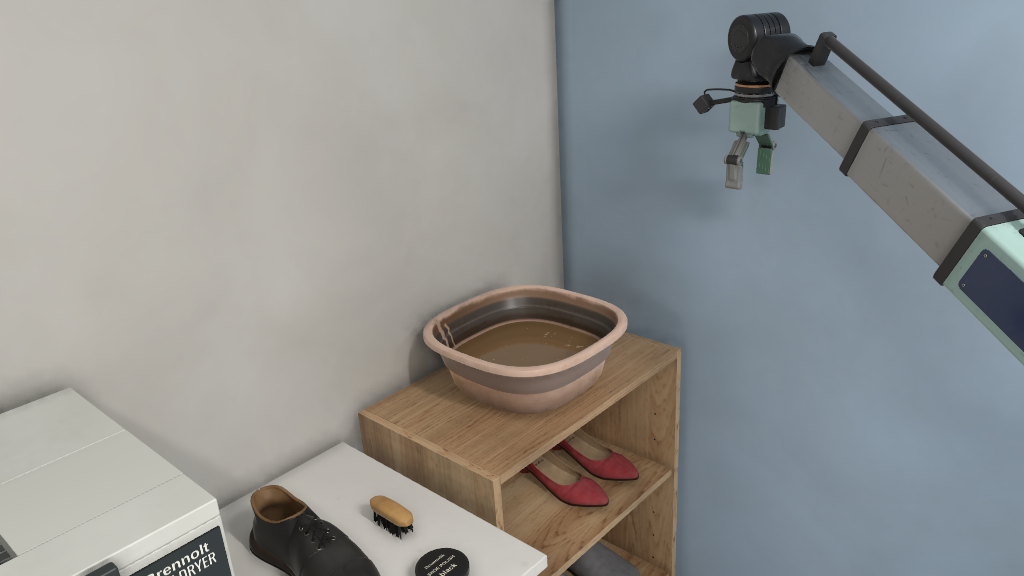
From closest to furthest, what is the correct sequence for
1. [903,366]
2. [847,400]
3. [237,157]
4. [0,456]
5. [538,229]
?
1. [0,456]
2. [237,157]
3. [903,366]
4. [847,400]
5. [538,229]

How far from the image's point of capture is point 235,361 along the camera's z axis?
1.218 metres

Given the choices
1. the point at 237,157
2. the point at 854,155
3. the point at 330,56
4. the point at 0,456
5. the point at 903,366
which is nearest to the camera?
the point at 0,456

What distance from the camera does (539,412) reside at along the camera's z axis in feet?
4.525

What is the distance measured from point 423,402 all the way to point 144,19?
774 millimetres

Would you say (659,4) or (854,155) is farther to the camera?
(659,4)

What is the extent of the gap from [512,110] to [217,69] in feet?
2.058

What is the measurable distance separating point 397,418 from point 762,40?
0.865 meters

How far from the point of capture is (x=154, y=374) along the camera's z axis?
1124mm

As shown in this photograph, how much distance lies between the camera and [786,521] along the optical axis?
161.2 cm

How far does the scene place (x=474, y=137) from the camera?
1.503 meters

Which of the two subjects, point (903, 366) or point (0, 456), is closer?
point (0, 456)

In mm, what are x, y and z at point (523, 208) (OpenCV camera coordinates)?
(24, -168, 1656)

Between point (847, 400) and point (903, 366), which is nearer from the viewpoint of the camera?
point (903, 366)

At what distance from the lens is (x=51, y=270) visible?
99.2 cm

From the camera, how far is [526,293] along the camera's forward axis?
1.626 meters

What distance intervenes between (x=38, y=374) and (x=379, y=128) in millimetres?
631

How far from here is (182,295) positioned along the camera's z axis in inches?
44.49

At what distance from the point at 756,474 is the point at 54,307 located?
4.298ft

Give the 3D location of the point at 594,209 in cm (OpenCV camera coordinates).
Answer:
(17.8, -17.0, 169.1)

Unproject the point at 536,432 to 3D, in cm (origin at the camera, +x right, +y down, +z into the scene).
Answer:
(4.2, 24.6, 133.1)

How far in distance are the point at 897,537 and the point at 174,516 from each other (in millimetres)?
1279

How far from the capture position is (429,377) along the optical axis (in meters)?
1.535
